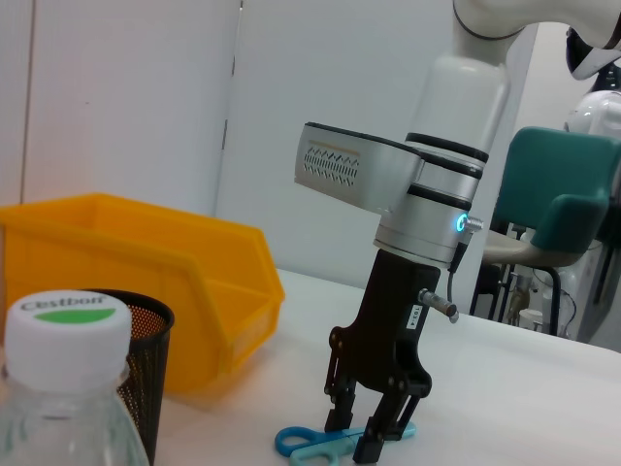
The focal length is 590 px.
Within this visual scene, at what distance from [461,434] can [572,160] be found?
1393mm

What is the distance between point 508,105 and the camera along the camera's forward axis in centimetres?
78.7

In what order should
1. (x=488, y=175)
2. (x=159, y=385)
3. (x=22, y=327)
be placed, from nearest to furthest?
1. (x=22, y=327)
2. (x=159, y=385)
3. (x=488, y=175)

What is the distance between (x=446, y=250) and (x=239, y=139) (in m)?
0.555

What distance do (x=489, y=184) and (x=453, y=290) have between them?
0.158 m

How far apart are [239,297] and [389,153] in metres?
0.268

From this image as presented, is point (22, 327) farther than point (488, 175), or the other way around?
point (488, 175)

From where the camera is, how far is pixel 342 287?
0.840m

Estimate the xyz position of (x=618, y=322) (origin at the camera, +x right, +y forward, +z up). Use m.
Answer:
(1.007, 1.912, -0.280)

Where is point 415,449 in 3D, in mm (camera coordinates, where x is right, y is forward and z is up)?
(86, 458, -165)

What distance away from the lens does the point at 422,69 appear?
79.7 centimetres

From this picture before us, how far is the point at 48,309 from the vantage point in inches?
6.40

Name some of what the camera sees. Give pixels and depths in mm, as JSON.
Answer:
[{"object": "scissors", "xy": [310, 443], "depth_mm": 434}, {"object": "white cap", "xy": [68, 317], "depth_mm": 159}]

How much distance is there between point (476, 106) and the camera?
384 mm

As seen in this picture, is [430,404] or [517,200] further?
[517,200]

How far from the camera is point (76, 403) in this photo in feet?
0.520

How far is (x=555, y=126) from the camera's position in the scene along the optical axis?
225.7 cm

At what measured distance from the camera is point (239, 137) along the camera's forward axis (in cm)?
88.2
